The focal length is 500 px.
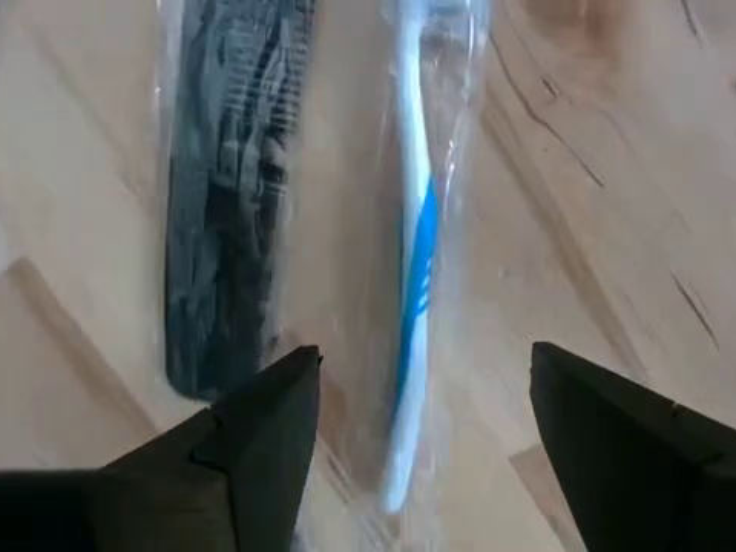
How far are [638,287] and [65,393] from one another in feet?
0.55

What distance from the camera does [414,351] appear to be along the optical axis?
0.415ft

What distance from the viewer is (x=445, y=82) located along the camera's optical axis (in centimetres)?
11.5

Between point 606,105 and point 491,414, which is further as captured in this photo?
point 491,414

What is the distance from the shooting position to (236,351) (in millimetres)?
139

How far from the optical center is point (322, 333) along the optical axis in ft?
0.45

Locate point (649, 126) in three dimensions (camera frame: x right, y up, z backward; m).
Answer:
(0.064, 0.034, -0.110)

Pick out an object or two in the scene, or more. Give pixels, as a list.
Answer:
- clear-bagged white-and-blue toothbrush [419,292]

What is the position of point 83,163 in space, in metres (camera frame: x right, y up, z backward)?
(-0.075, 0.030, -0.134)

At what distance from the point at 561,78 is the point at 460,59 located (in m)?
0.02

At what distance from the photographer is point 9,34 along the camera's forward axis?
12.8cm

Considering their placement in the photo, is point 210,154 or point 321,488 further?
point 321,488

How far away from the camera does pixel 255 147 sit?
12.3cm

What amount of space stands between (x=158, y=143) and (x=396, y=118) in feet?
0.20

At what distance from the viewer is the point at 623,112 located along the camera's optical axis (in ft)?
0.36

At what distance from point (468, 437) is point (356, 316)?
0.05 m

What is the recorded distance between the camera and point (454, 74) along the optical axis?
0.373 feet
